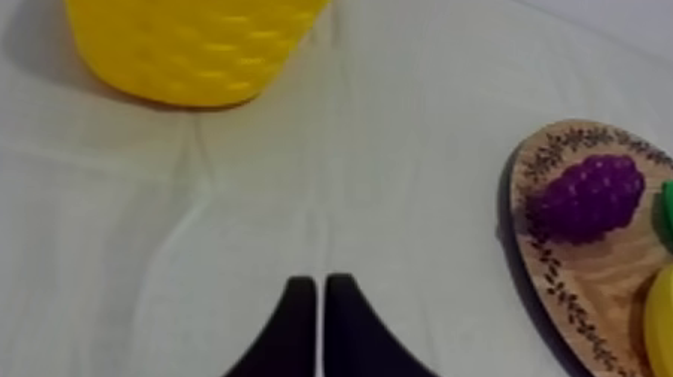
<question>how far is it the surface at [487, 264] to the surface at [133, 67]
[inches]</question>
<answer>~11.0in</answer>
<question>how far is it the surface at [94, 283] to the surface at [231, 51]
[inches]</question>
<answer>~6.7in</answer>
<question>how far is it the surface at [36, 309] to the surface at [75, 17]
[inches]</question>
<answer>~7.8in</answer>
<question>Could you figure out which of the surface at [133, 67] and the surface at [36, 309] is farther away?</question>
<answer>The surface at [133, 67]</answer>
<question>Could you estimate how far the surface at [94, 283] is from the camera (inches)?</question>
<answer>~11.8in</answer>
